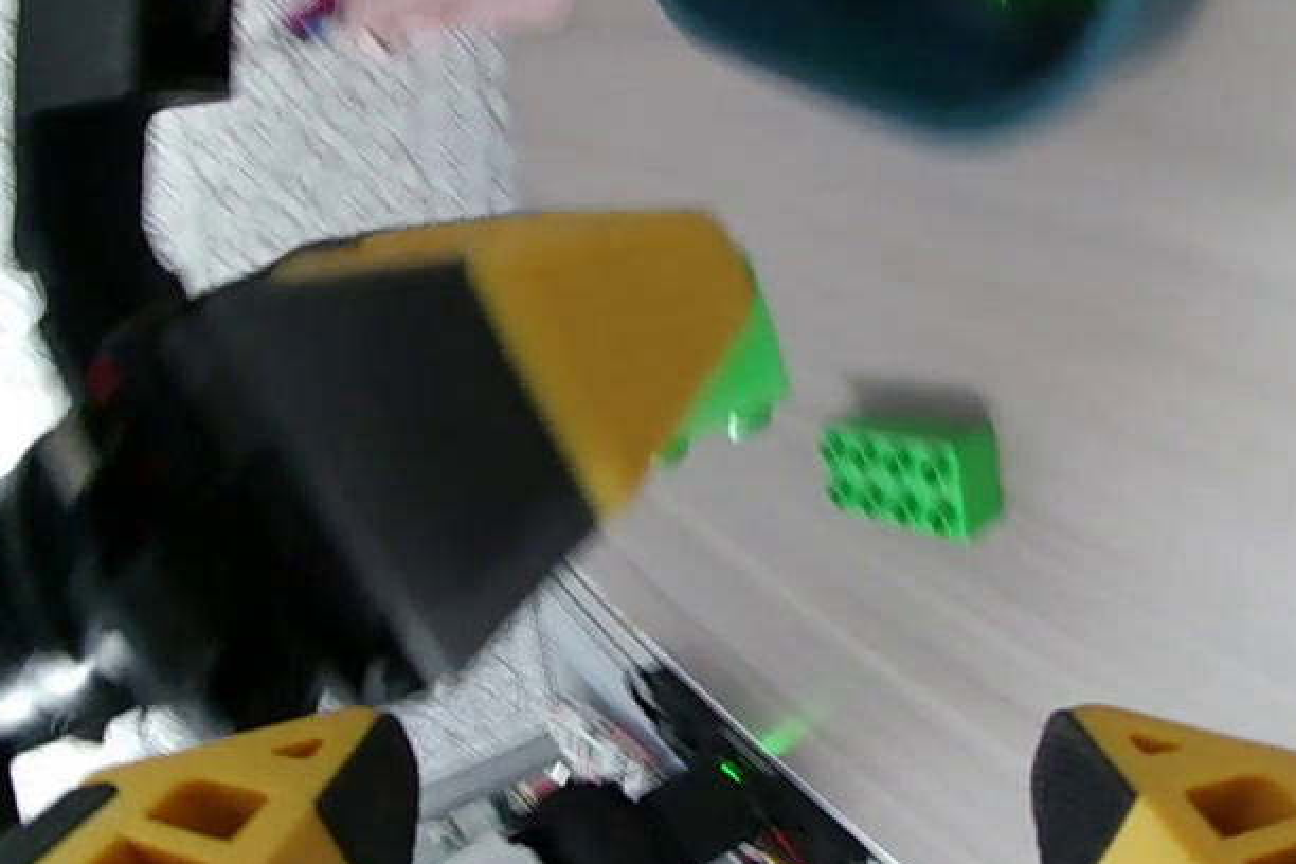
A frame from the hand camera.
Input: So how far away from us is the green lego at x=924, y=479 in this picture, in millimeters?
Output: 268 millimetres.
Input: the green lego at x=924, y=479 how wide
Report lengths in millimeters.
Output: Just about 34 millimetres.
